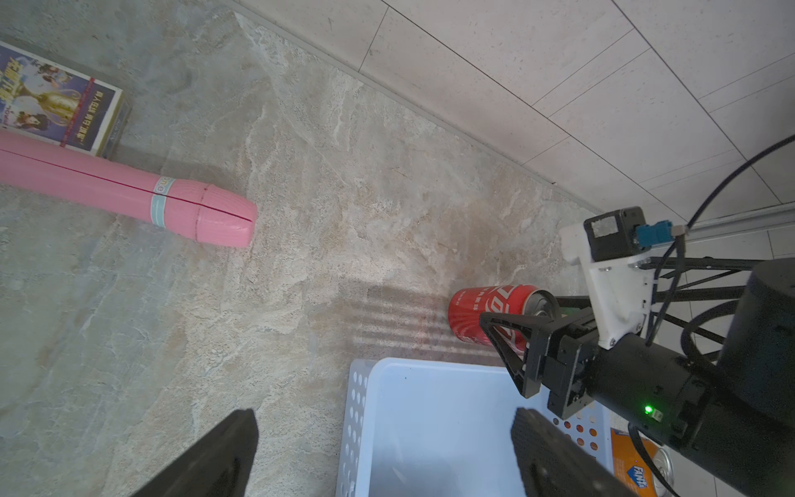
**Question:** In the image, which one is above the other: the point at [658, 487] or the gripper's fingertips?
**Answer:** The gripper's fingertips

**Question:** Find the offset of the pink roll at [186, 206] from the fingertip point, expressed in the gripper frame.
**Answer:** Left by 14.8cm, up by 2.9cm, forward by 13.8cm

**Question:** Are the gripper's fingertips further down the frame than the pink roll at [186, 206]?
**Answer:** Yes

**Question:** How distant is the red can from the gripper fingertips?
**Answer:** 21.3cm

